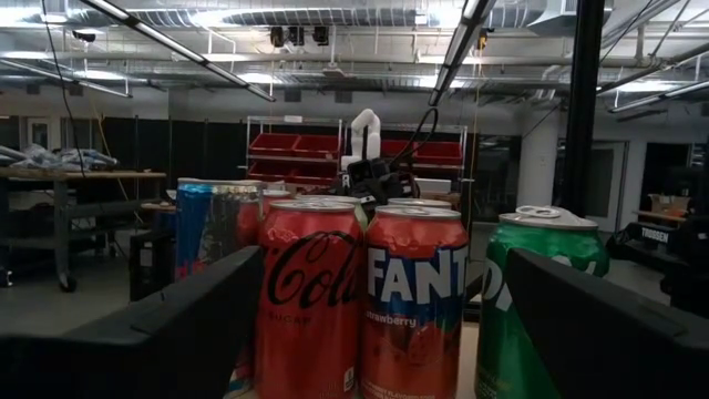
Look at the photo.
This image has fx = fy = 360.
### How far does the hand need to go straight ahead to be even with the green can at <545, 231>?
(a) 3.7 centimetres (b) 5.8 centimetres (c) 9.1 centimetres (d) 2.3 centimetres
(c) 9.1 centimetres

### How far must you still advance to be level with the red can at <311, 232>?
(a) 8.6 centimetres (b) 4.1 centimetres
(a) 8.6 centimetres

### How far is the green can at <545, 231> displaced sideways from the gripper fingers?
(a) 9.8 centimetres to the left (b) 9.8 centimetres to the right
(b) 9.8 centimetres to the right

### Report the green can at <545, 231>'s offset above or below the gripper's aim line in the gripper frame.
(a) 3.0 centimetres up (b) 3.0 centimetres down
(b) 3.0 centimetres down

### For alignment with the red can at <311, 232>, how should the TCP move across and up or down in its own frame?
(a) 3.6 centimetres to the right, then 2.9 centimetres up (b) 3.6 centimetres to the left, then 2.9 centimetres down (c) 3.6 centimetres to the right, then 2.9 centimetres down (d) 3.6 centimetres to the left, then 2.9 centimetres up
(b) 3.6 centimetres to the left, then 2.9 centimetres down

